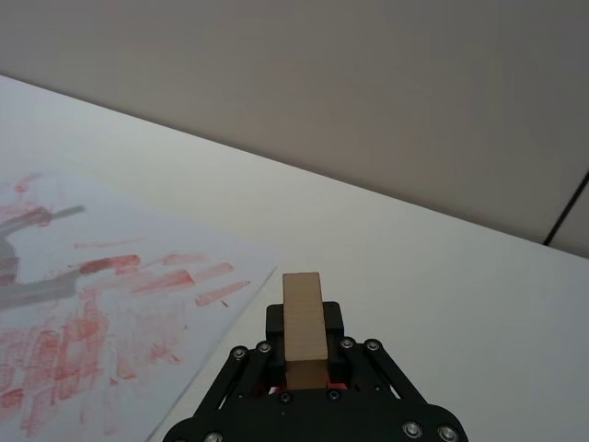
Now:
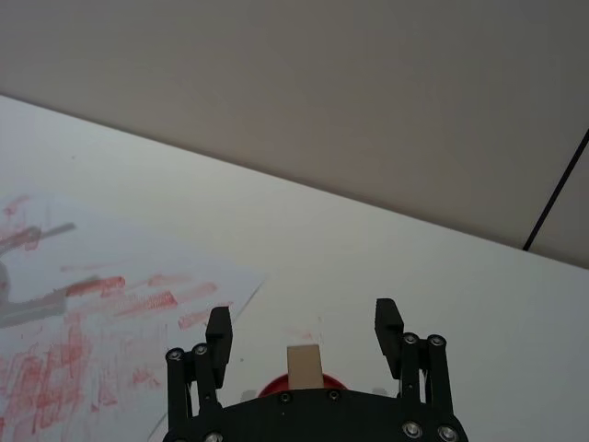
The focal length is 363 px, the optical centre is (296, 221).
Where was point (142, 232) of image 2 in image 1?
[155, 212]
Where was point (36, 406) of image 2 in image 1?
[54, 378]
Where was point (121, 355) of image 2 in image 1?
[139, 331]
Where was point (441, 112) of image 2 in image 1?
[459, 98]
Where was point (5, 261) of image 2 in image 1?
[15, 239]
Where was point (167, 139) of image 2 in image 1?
[178, 124]
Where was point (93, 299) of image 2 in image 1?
[108, 276]
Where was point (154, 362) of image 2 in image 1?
[171, 338]
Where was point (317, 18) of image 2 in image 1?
out of view
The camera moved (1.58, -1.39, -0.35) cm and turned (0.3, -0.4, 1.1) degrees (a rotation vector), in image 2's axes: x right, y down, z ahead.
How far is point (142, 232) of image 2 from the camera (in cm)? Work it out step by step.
Same point in image 1: (155, 212)
Lens distortion: small
With the camera's turn undone = (155, 212) rotated by (-0.3, 0.4, -1.1) degrees = (158, 217)
Shift in x = 158 - 142 = 16 px
Pixels from centre = 158 - 296 = -138 px
Depth = (focal length · move right - pixels from centre · move ahead) / shift = (363 · 1.58 - (-138) · (-0.35)) / 16 = (573.54 - 48.3) / 16 = 525.24 / 16 = 32.8 cm
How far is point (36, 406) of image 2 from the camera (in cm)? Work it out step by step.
Same point in image 1: (54, 378)
Lens distortion: small
With the camera's turn undone = (54, 378) rotated by (-0.3, 0.4, -1.1) degrees = (60, 384)
Shift in x = 60 - 36 = 24 px
Pixels from centre = 60 - 296 = -236 px
Depth = (focal length · move right - pixels from centre · move ahead) / shift = (363 · 1.58 - (-236) · (-0.35)) / 24 = (573.54 - 82.6) / 24 = 490.94 / 24 = 20.5 cm
